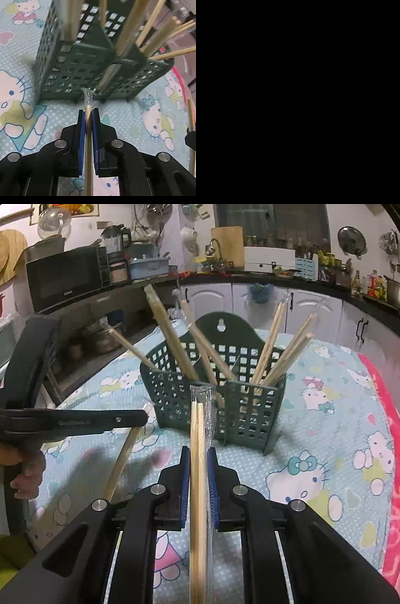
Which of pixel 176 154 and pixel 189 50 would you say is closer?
pixel 189 50

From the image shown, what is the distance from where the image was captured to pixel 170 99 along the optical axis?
1.200 ft

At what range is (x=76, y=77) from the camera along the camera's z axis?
170 mm

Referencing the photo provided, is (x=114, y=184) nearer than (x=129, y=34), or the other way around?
(x=129, y=34)

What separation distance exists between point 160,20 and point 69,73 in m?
0.721

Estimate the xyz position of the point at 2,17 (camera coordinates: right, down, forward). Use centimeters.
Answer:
(-18.6, -15.3, 21.9)

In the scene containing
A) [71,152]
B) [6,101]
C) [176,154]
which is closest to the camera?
[71,152]

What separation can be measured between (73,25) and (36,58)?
0.397 feet

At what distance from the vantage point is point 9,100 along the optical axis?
16.7cm

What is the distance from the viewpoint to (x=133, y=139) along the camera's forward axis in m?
0.239

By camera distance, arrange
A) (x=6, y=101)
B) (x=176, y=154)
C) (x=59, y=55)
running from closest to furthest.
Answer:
(x=59, y=55), (x=6, y=101), (x=176, y=154)

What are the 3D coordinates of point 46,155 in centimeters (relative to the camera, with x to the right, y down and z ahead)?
(-2.6, 3.1, 7.1)

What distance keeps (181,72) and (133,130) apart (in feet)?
1.587

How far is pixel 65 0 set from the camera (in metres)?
0.073

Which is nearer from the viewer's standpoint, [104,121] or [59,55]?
[59,55]

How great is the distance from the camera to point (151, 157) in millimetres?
76

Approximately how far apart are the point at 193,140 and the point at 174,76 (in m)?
0.362

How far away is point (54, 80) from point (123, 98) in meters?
0.150

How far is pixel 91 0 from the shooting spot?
151mm

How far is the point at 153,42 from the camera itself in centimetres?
14.9

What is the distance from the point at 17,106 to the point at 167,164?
6.83 inches

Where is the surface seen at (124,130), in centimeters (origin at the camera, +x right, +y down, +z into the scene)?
(4.3, 5.3, 23.9)

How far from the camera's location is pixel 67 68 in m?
0.150
